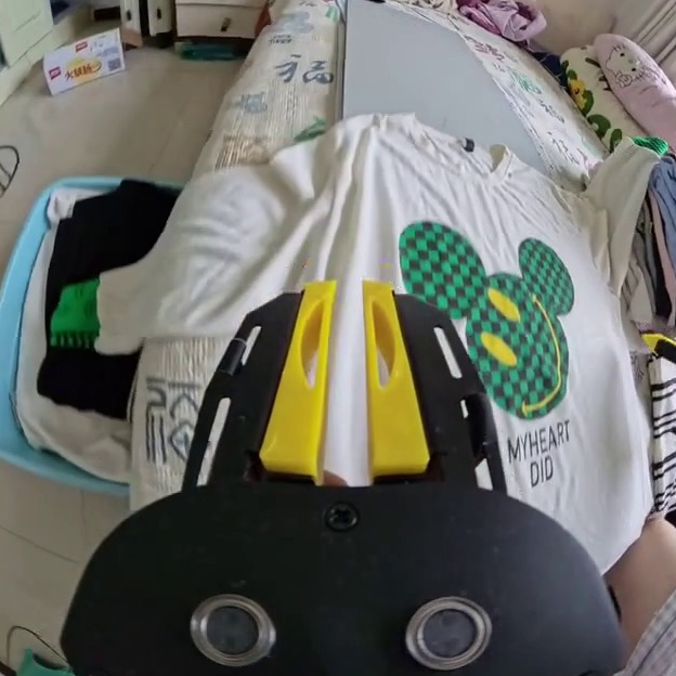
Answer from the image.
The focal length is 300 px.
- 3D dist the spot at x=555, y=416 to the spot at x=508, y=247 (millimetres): 238
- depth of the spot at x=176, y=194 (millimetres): 492
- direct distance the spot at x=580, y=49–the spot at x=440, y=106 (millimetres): 1539
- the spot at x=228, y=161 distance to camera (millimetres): 327
